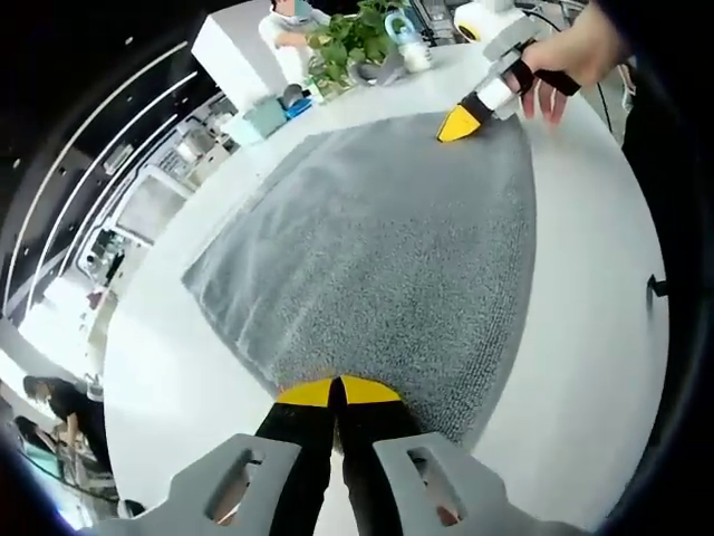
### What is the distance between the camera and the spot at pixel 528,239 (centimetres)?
10.7 cm

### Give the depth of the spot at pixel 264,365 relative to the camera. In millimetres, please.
136 mm

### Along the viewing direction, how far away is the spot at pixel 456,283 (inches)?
4.5 in

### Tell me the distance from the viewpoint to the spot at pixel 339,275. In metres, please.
0.154 m

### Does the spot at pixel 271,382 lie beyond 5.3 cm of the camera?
yes

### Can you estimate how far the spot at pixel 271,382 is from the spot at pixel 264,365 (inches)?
0.5 in

